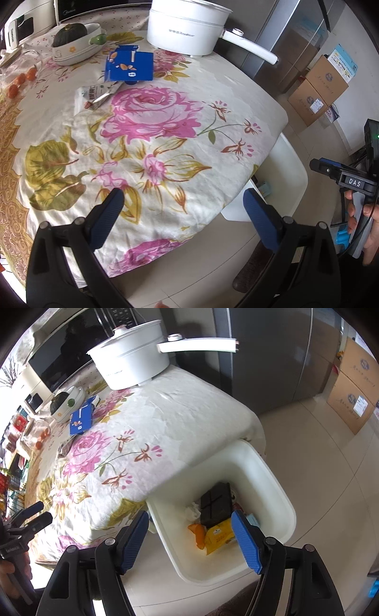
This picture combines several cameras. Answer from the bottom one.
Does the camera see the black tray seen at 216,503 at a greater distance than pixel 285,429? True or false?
false
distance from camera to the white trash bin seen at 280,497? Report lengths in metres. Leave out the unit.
0.219
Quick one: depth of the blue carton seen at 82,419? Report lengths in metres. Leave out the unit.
0.295
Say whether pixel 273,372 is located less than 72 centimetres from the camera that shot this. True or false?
true
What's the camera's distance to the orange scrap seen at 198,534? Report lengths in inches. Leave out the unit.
15.6
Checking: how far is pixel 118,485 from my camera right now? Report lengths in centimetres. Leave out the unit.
21.7
